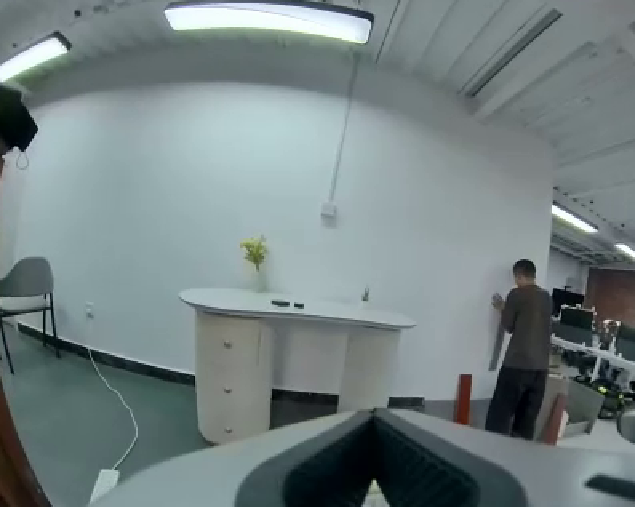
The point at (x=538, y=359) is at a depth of 42.7 inches.
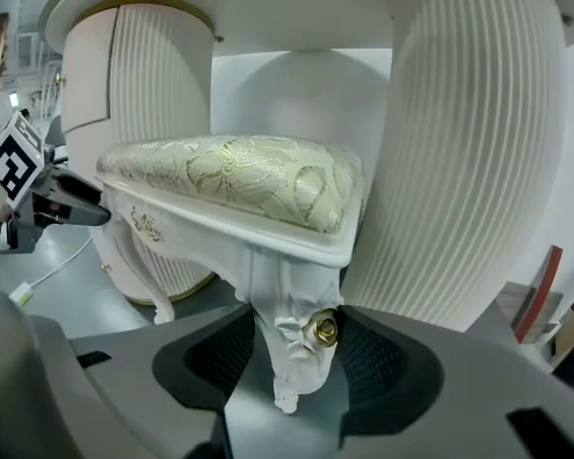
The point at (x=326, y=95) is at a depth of 18.8 inches.
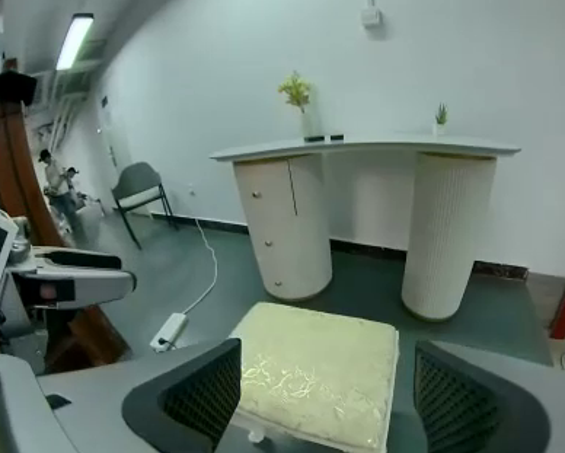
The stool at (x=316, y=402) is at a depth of 12.9 inches.
